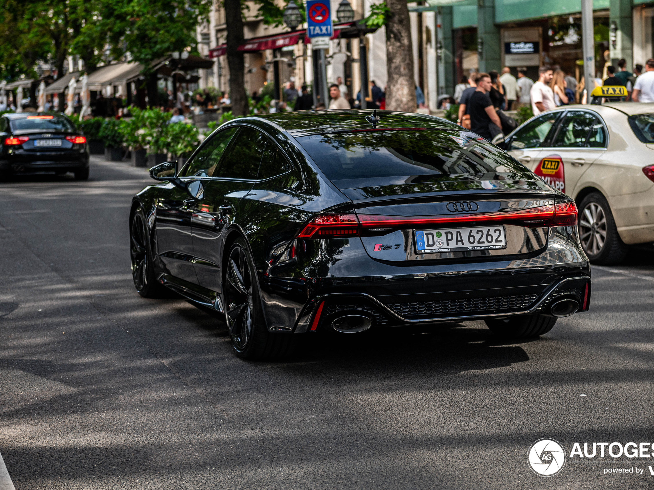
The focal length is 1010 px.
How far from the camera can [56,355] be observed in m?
6.21

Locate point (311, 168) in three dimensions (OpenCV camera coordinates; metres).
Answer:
(-0.08, -0.42, 5.59)

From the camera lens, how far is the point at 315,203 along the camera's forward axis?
17.4 feet

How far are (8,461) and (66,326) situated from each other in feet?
9.46

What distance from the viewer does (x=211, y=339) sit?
655 cm

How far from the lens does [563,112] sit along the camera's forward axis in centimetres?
1045

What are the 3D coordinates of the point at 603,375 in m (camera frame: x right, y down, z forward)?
(1.48, 0.70, 5.38)

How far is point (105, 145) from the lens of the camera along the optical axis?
98.5 feet

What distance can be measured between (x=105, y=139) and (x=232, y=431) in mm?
26424

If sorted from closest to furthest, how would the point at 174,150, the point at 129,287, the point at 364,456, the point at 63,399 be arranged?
the point at 364,456, the point at 63,399, the point at 129,287, the point at 174,150

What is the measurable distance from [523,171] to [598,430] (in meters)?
1.92

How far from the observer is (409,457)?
4.12 m

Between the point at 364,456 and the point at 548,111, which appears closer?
the point at 364,456

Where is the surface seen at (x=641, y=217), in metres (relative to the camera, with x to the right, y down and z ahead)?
(2.76, -0.24, 8.85)

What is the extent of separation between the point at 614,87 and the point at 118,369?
10.2 meters

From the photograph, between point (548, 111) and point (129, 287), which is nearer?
point (129, 287)

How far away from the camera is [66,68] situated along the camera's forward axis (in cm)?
7345

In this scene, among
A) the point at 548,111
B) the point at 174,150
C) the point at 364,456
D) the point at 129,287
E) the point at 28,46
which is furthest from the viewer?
the point at 28,46

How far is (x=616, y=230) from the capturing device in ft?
30.1

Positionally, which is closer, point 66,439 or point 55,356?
point 66,439

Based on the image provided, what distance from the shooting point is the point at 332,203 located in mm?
5238

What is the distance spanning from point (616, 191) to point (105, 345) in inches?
196

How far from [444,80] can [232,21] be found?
12745 millimetres
